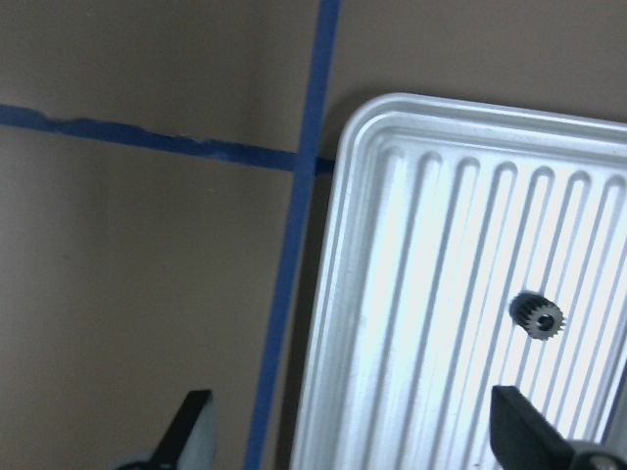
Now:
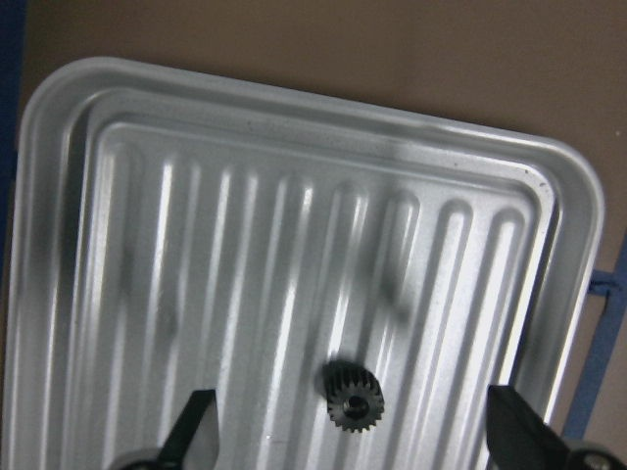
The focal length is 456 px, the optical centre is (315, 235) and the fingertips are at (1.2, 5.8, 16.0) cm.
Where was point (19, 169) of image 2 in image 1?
[340, 171]
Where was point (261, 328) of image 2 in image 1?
[473, 273]
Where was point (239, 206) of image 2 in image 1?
[466, 188]
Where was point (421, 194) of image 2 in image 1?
[591, 173]
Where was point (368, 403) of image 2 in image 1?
[554, 319]
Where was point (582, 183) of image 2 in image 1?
out of view
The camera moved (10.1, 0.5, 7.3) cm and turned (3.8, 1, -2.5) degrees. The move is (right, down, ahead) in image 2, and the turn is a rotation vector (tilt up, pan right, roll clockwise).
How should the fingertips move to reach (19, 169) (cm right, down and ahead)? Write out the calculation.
In image 1: (340, 171)
Lens distortion: small
With the camera's turn undone = (340, 171) rotated by (-3.8, -1, 2.5) degrees = (334, 203)
Shift in x = 334 − 19 = 315 px
Pixels from centre = 334 − 315 = 19 px
Depth = (focal length × move right − pixels from centre × move ahead) / shift = (456 × 10.1 − 19 × 7.3) / 315 = (4605.6 − 138.7) / 315 = 4466.9 / 315 = 14.2 cm
Right of the camera = (x − centre x) × depth / focal length = (19 − 315) × 14.2 / 456 = -9.2 cm
Down from the camera = (y − centre y) × depth / focal length = (169 − 235) × 14.2 / 456 = -2.1 cm
Offset = (right, down, depth) − fingertips = (-9.2, -2.1, 14.2) − (1.2, 5.8, 16.0) = (-10.4, -7.9, -1.8) cm
If I closed now, would that point be between the fingertips? no
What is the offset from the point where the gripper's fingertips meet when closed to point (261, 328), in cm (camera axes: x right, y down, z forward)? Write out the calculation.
In image 1: (473, 273)
Lens distortion: small
With the camera's turn undone = (473, 273) rotated by (-3.8, -1, 2.5) degrees = (463, 310)
Shift in x = 463 − 261 = 202 px
Pixels from centre = 463 − 315 = 148 px
Depth = (focal length × move right − pixels from centre × move ahead) / shift = (456 × 10.1 − 148 × 7.3) / 202 = (4605.6 − 1080.4) / 202 = 3525.2 / 202 = 17.5 cm
Right of the camera = (x − centre x) × depth / focal length = (261 − 315) × 17.5 / 456 = -2.1 cm
Down from the camera = (y − centre y) × depth / focal length = (328 − 235) × 17.5 / 456 = 3.6 cm
Offset = (right, down, depth) − fingertips = (-2.1, 3.6, 17.5) − (1.2, 5.8, 16.0) = (-3.3, -2.2, 1.5) cm
If I closed now, would that point be between the fingertips? no
